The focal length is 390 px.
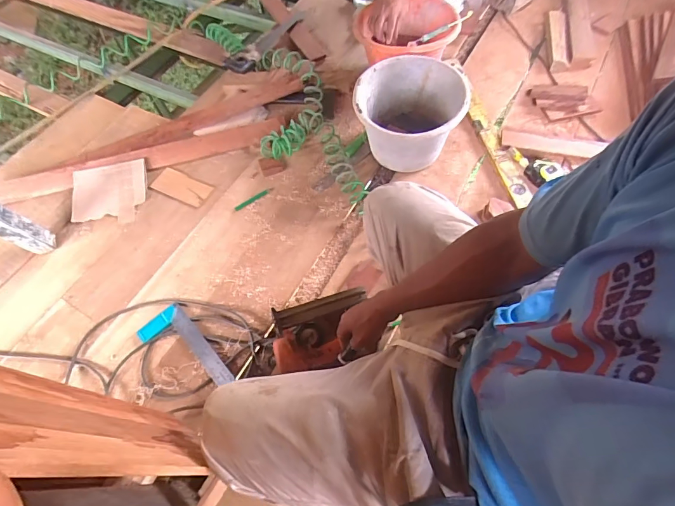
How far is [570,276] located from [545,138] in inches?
32.96

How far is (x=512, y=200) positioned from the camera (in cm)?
95.6

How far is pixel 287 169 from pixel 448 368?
2.619 ft

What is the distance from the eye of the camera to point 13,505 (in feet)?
0.71

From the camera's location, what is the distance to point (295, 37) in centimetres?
135.3

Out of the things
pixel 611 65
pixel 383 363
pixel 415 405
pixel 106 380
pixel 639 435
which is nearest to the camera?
pixel 639 435

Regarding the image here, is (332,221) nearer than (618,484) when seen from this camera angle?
No

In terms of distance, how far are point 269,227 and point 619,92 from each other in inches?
39.26

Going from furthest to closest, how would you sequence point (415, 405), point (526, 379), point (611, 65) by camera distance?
point (611, 65)
point (415, 405)
point (526, 379)

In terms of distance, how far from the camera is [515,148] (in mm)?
1005

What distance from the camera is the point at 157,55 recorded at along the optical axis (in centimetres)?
154.9

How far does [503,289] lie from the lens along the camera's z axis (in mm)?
497

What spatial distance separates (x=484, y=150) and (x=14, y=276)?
4.220ft

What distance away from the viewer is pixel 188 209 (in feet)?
3.57

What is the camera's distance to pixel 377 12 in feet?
3.27

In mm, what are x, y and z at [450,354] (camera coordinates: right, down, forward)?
(144, 131, 501)

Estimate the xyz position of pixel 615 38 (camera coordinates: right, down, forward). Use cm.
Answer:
(79.0, -60.8, 111.1)

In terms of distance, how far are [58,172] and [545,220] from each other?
50.00 inches

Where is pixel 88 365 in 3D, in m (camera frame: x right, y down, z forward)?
(-0.572, 0.259, 0.898)

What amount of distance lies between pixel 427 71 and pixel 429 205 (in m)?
0.52

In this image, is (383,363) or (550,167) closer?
(383,363)

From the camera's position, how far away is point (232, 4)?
1531 millimetres

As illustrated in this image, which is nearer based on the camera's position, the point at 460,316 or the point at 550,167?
the point at 460,316
